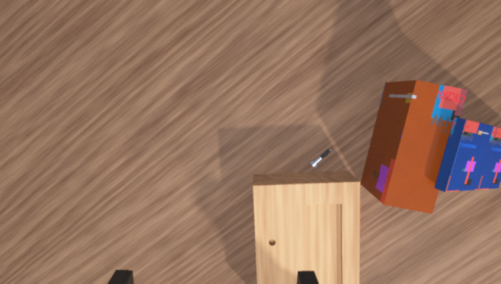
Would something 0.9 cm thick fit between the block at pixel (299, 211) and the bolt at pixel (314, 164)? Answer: no
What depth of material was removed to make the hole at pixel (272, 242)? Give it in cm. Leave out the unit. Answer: 0.7
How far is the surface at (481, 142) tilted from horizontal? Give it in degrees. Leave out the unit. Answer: 36
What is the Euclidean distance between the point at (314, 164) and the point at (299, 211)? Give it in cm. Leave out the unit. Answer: 4.7
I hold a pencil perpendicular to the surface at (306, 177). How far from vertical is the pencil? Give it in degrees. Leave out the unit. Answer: 90
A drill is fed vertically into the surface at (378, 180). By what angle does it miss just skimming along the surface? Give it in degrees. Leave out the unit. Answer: 0
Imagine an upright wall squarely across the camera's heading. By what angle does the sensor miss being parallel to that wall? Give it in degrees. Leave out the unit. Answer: 81
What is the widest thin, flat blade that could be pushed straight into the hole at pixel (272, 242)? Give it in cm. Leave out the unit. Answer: 0.6
